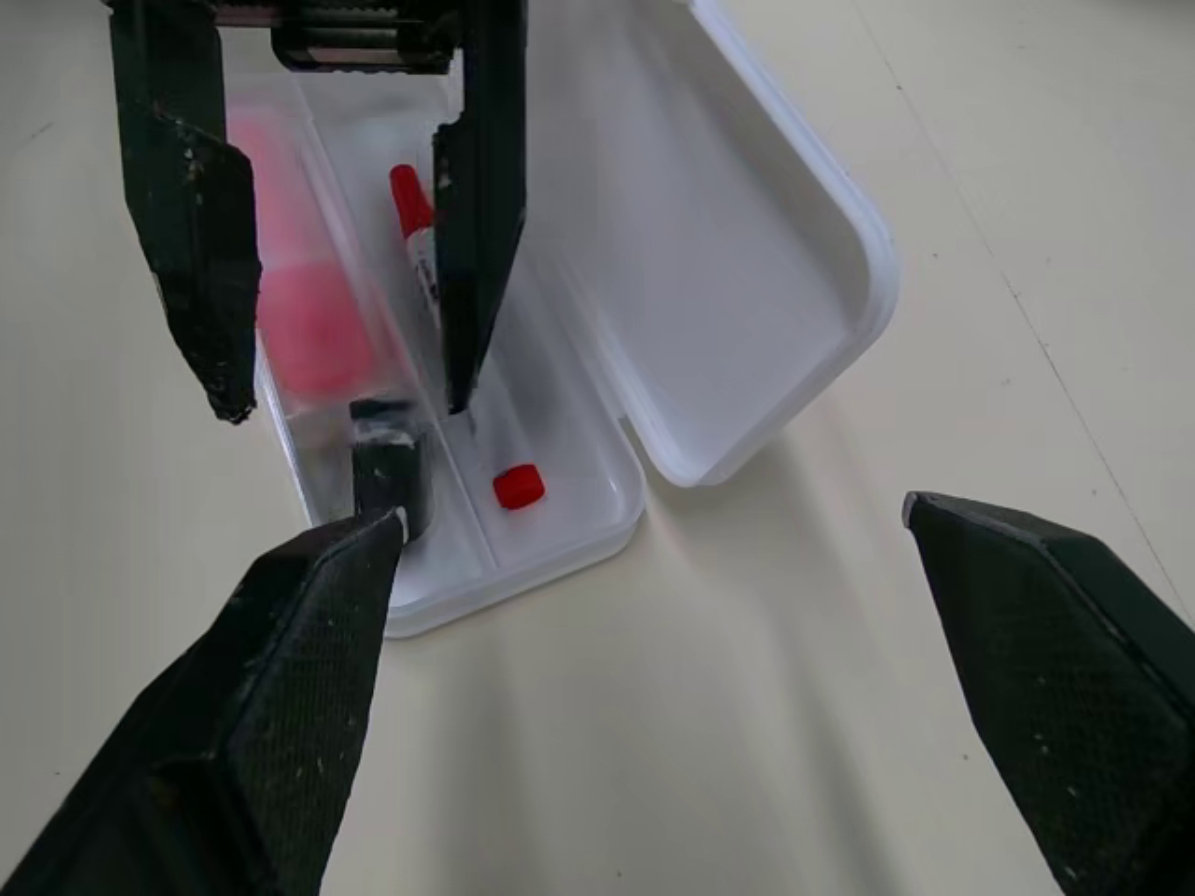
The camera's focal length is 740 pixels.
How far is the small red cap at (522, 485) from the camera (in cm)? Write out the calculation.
Physical size ≈ 1.3 cm
Endpoints: (498, 498), (539, 477)
Size in the image = √((539 - 498)² + (498 - 477)²) = 46 px
Distance = focal length × physical size / size in the image = 740 × 1.3 / 46 = 20.9 cm
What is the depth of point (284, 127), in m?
0.25
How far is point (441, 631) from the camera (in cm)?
18.5
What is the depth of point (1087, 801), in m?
0.07
